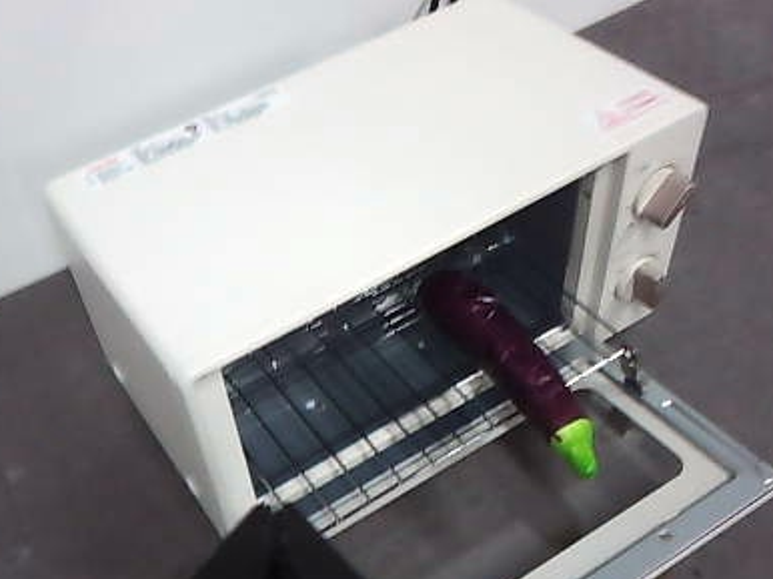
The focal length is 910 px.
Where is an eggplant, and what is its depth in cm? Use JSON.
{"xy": [465, 309], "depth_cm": 58.4}
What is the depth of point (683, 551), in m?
0.522
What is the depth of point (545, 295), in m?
0.657
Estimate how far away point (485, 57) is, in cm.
61.2
